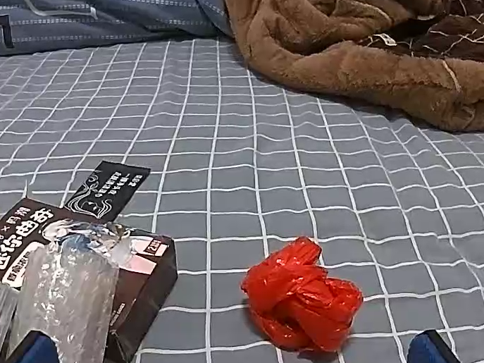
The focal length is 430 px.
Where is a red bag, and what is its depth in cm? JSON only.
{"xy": [302, 306], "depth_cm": 27.6}
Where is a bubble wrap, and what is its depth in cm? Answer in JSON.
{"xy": [67, 281], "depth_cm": 23.9}
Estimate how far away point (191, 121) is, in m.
0.57
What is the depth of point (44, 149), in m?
0.50
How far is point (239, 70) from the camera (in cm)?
73.3
